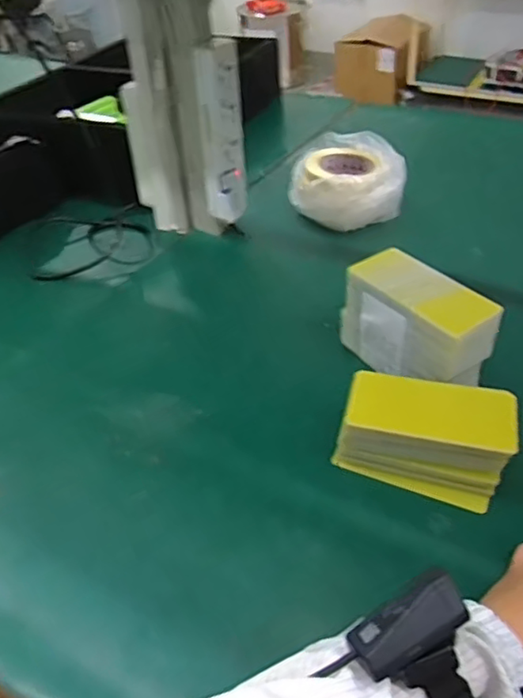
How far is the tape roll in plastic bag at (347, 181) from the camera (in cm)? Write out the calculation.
Opposite edges: (289, 181), (406, 181)
Actual size ≈ 17.5 cm
Apparent size = 406 - 289 = 117 px
Focal length ≈ 620 px
Depth = focal length * actual size / apparent size = 620 * 17.5 / 117 = 92.7 cm
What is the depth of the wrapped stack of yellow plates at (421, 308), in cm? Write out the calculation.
Opposite edges: (346, 277), (494, 346)
Actual size ≈ 16.8 cm
Apparent size = sqrt((494 - 346)^2 + (346 - 277)^2) = 163 px
Depth = focal length * actual size / apparent size = 620 * 16.8 / 163 = 63.9 cm
